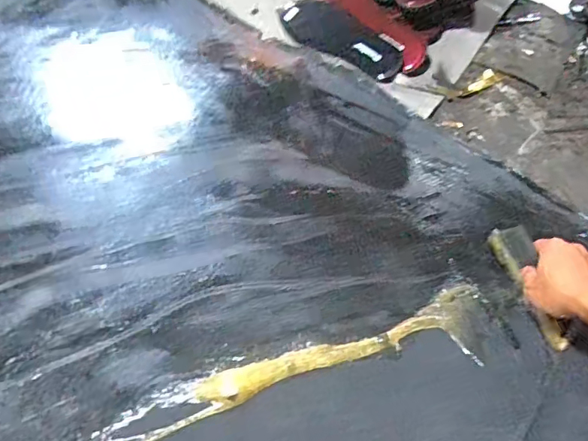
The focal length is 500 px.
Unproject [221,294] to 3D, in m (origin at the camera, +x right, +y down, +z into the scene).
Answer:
(-0.083, 0.088, 0.610)

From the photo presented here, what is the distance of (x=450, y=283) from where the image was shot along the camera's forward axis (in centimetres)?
60.7

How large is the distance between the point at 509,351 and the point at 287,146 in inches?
15.97

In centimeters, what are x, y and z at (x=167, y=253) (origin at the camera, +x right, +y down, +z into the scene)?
(-15.5, 4.1, 64.4)

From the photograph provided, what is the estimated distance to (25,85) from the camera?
795 millimetres

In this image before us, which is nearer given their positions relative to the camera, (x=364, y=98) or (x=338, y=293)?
(x=338, y=293)

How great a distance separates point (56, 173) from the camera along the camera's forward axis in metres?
0.714

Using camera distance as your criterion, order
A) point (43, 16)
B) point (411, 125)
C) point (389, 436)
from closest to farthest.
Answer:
point (389, 436) → point (411, 125) → point (43, 16)

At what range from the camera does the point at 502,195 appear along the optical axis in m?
0.668

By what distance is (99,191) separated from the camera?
0.695 meters

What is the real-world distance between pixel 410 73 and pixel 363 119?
0.465 feet

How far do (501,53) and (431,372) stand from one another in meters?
0.579

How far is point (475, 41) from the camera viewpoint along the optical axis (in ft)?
2.751

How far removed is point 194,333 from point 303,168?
0.898 ft

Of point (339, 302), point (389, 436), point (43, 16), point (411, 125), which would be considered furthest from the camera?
point (43, 16)

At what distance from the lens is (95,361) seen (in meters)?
0.566

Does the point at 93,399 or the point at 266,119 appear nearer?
the point at 93,399

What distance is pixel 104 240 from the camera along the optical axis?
25.65 inches

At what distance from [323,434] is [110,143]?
0.492 meters

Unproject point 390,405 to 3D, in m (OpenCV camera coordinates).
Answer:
(0.102, 0.195, 0.526)

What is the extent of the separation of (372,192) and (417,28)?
1.056 ft

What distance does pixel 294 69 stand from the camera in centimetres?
80.0

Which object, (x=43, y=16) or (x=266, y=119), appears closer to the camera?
(x=266, y=119)
